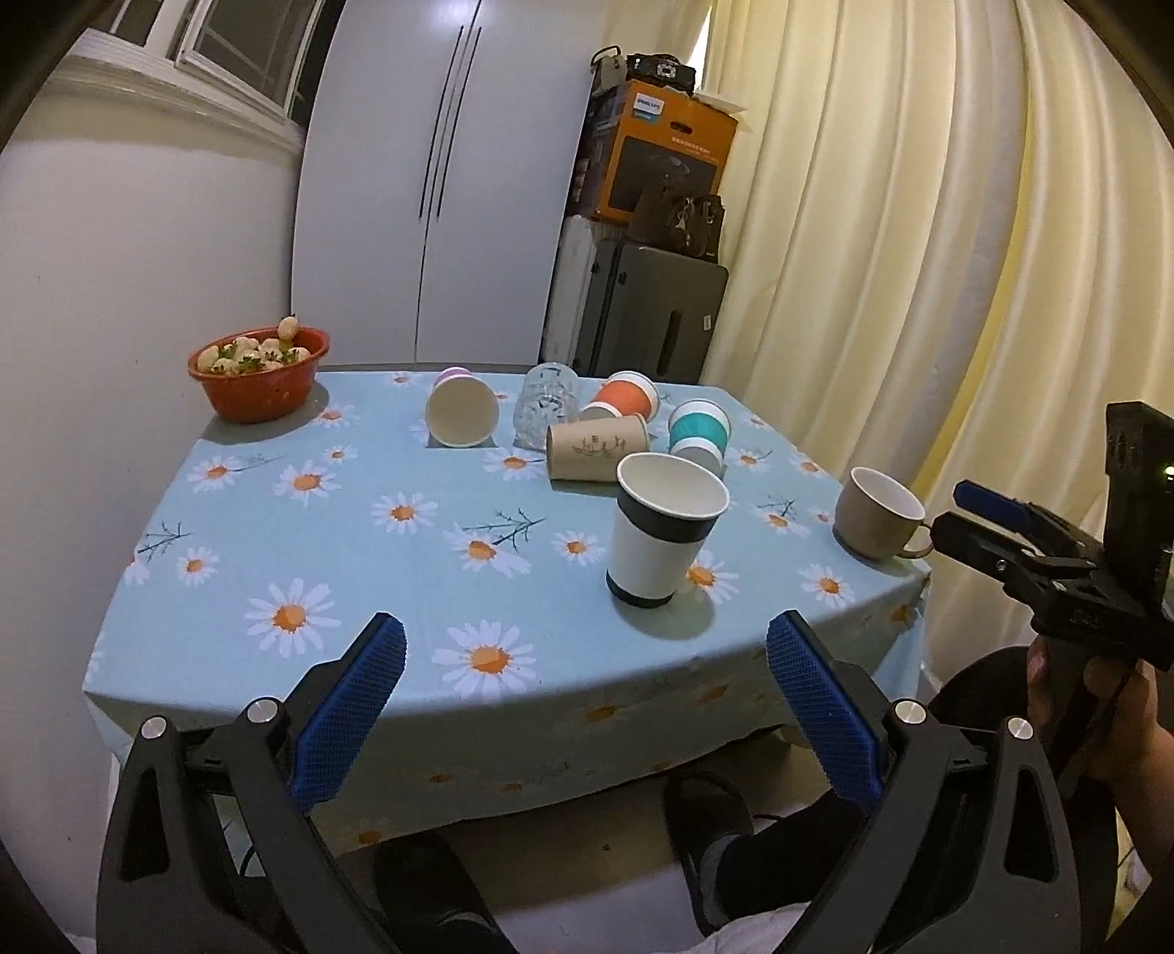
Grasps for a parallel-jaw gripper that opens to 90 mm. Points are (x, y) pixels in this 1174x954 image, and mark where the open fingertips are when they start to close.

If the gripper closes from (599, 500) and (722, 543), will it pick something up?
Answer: Yes

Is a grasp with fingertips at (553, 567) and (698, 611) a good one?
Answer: No

